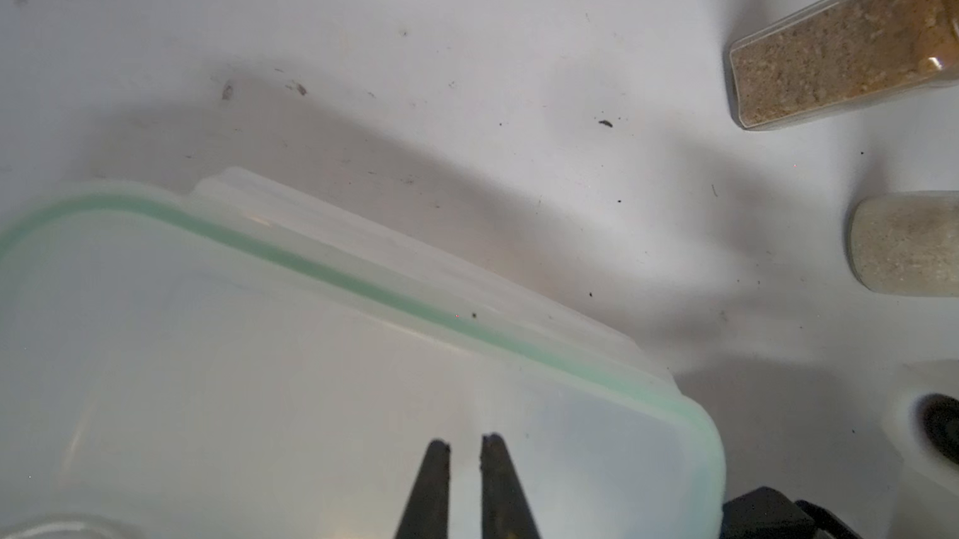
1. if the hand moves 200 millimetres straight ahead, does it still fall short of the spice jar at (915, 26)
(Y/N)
N
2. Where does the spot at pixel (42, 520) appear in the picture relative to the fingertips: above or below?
below
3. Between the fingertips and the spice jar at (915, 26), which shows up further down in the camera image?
the fingertips
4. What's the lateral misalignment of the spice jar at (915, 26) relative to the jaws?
19.0 centimetres right
